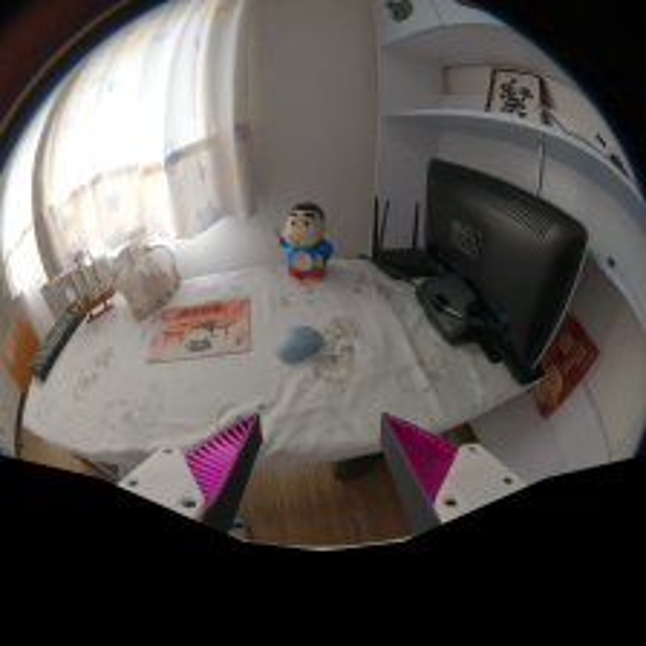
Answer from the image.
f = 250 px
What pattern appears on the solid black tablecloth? The tablecloth is white, with printed designs.
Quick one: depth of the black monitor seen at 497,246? It's 38.4 cm away.
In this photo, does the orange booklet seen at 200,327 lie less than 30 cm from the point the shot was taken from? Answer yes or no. No
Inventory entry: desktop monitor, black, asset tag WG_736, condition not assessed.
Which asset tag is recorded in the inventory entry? WG_736
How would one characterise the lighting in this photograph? Bright daylight enters through the curtained window on the left.
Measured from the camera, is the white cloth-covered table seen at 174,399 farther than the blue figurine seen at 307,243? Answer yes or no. No
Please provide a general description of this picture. A wide-angle view shows a two-jawed gripper facing a cloth-covered table beside a curtained window, with a cartoon figure, a monitor, a router and several other items on it.
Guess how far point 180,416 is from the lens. Roughly 37.9 cm.
